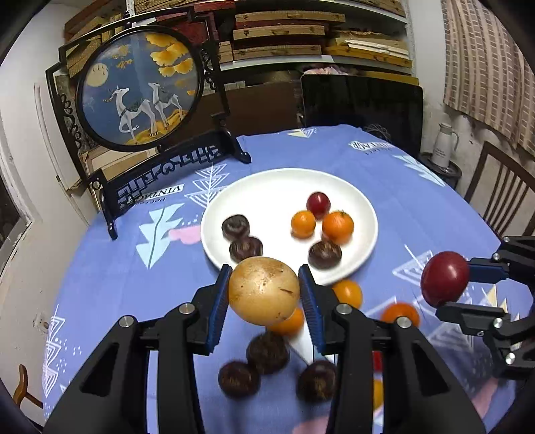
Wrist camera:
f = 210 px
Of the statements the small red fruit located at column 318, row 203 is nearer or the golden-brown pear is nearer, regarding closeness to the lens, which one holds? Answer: the golden-brown pear is nearer
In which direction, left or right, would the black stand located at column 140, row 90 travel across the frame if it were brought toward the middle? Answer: right
